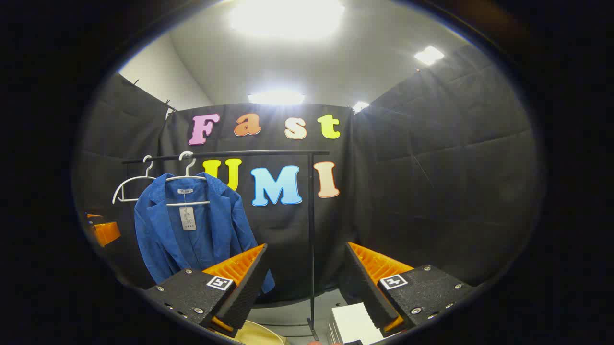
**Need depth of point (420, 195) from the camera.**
It's about 637 mm away.

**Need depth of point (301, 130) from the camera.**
It's about 1173 mm away.

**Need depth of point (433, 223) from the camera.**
It's about 528 mm away.

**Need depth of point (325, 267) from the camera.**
It's about 1060 mm away.

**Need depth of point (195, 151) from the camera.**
It's about 1016 mm away.

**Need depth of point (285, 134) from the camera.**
It's about 1150 mm away.

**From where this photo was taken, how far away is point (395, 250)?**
I'd estimate 695 mm.

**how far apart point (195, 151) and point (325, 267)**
1542 mm or so.

